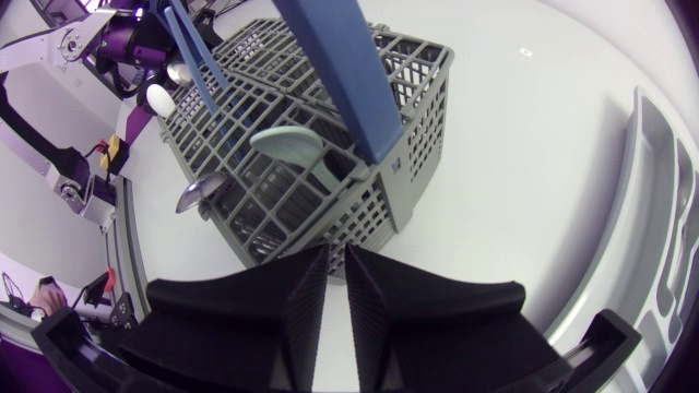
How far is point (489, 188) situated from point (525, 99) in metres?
0.129

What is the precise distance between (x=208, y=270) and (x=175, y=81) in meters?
0.203

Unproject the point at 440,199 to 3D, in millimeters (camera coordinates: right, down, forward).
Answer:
(86, 13, 199)

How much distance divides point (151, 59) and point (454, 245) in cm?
34.9

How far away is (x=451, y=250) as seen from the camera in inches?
7.03

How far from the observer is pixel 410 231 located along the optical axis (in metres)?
0.196

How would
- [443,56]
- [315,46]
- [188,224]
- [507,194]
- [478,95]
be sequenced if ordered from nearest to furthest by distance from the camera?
[315,46], [443,56], [507,194], [478,95], [188,224]

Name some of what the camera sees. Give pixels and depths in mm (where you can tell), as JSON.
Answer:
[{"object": "grey cutlery basket", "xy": [366, 213], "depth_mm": 127}, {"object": "grey drawer organizer", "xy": [655, 219]}, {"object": "pale green spoon", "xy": [286, 143]}, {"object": "white desk", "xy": [524, 164], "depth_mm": 185}, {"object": "metal spoon", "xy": [199, 193]}, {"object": "blue handle", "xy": [344, 66], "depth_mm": 68}]

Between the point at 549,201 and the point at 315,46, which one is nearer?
the point at 315,46

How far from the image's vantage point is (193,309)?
36mm

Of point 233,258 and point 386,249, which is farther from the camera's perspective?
point 233,258

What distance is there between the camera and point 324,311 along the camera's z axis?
0.186 m

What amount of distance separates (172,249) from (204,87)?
23.8cm

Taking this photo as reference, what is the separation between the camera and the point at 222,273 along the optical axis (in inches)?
9.14

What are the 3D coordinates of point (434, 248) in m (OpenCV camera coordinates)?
(0.076, 0.051, 0.184)

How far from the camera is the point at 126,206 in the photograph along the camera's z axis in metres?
0.325

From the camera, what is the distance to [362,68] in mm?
71

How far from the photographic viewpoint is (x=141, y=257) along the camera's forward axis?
0.935 feet
